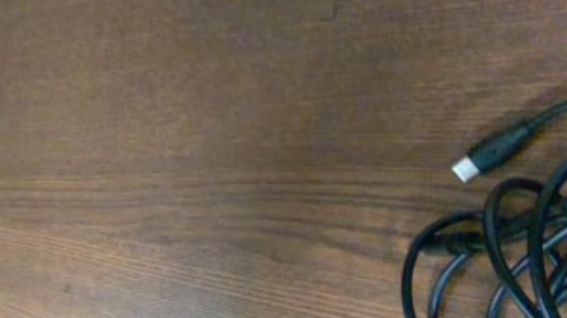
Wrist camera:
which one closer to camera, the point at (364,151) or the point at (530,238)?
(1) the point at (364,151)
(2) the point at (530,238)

2

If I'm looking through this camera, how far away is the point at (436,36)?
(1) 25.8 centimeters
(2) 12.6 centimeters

1

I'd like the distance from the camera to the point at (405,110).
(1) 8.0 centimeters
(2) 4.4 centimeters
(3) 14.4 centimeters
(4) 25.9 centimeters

4

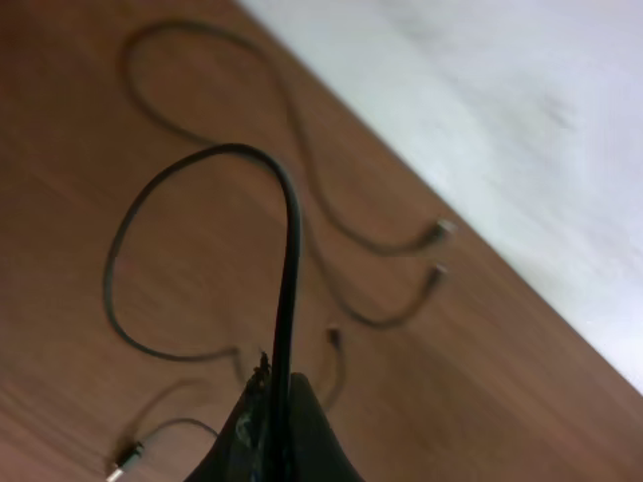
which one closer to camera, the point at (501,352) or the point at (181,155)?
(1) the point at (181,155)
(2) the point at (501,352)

1

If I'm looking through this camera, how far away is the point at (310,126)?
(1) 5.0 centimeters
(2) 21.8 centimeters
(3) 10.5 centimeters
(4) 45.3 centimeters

4

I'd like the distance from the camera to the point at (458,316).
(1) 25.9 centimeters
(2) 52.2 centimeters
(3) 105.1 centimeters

2

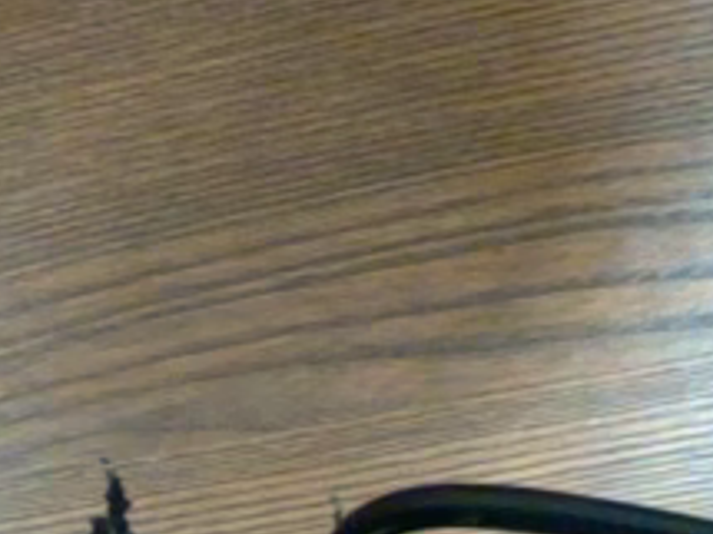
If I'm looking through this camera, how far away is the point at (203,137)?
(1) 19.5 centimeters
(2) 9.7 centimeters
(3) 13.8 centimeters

1

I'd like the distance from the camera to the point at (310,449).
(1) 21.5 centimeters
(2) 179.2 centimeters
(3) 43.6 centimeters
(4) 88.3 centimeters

1

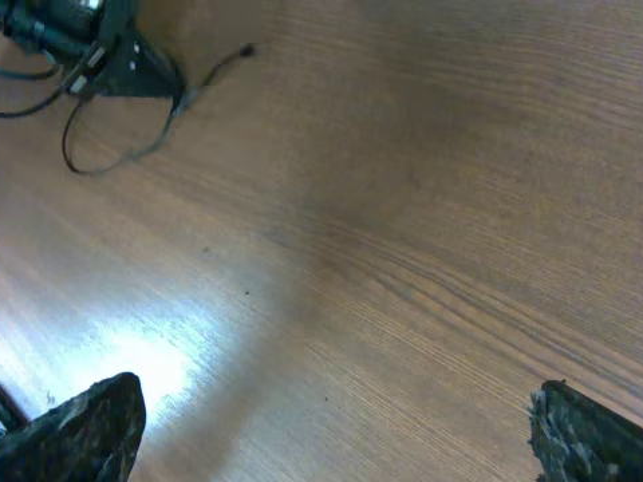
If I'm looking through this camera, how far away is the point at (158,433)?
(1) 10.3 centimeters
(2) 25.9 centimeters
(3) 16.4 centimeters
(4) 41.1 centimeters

4

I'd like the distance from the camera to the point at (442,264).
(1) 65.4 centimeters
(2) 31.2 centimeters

2

